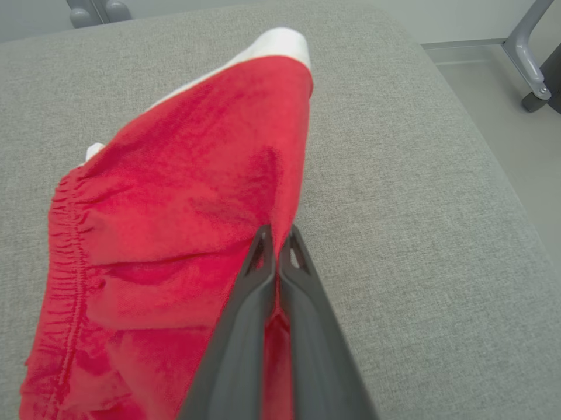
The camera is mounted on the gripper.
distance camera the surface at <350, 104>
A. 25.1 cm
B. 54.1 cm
A.
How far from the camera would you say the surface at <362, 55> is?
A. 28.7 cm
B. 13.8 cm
A.
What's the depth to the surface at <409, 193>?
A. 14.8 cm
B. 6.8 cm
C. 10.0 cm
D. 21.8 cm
D.
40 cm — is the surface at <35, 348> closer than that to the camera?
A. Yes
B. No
A.
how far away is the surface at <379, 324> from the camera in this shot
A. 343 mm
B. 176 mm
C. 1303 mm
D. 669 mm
B.
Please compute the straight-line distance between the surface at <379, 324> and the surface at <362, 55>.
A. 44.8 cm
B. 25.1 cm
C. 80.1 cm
B.
